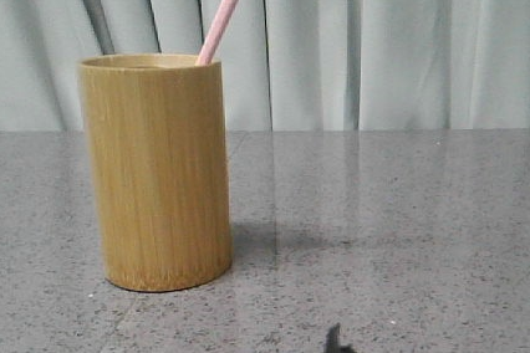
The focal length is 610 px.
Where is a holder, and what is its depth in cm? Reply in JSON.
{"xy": [159, 169], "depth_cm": 33.7}
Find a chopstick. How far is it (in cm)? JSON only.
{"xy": [229, 3], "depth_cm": 32.8}
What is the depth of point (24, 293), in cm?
37.0
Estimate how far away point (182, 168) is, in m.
0.342
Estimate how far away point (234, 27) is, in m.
0.723
